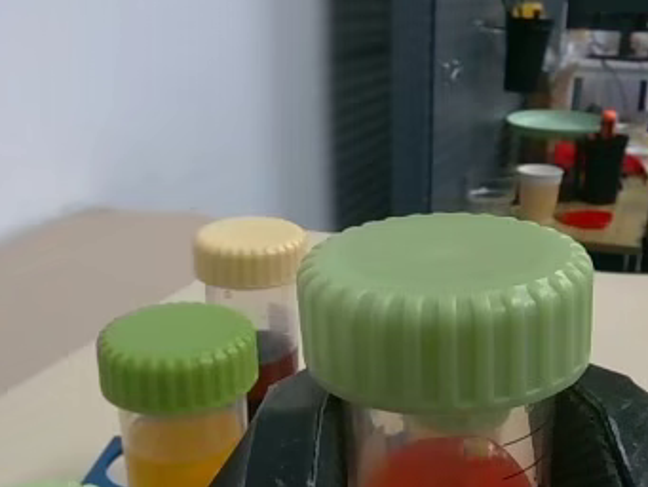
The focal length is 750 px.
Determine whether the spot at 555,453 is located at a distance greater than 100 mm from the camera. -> no
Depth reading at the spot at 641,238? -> ~1078 mm
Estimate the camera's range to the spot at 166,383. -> ~164 mm
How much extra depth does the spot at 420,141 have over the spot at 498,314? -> ~979 mm
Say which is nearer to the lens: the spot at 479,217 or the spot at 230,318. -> the spot at 479,217
